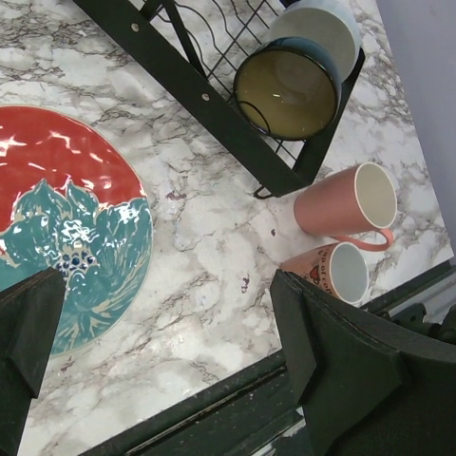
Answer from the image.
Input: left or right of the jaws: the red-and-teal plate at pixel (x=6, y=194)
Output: Left.
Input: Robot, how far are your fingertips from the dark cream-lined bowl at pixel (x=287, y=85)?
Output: 15.1 inches.
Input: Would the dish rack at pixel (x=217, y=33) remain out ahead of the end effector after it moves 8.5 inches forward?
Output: Yes.
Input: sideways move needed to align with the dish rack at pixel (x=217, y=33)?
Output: 2.0 inches right.
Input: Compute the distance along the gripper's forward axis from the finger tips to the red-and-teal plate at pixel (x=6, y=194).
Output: 5.8 inches.
